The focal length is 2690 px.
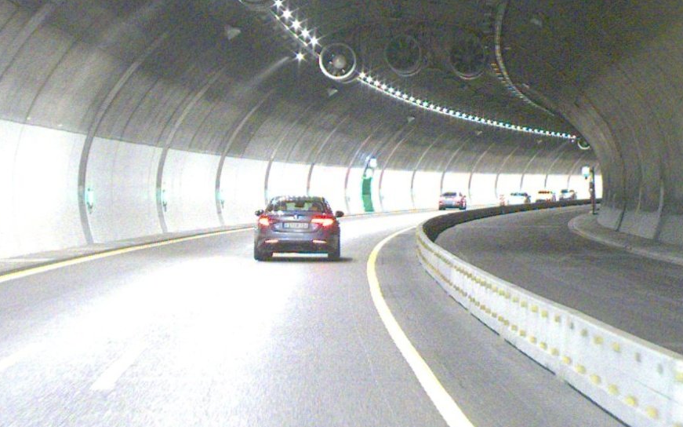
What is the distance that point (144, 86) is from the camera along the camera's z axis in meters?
75.6

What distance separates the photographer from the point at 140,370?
72.9 feet

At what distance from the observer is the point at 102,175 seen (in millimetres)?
73447

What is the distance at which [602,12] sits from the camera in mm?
76549

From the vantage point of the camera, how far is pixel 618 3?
71.1 meters

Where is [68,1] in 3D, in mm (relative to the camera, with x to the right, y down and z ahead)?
(-5481, -4218, 53842)

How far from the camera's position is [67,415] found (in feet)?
58.1

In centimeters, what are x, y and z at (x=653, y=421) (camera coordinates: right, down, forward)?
(197, 131, 1699)

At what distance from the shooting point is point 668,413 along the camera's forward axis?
1587cm

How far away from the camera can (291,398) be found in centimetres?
1938

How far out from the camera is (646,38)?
74.4m
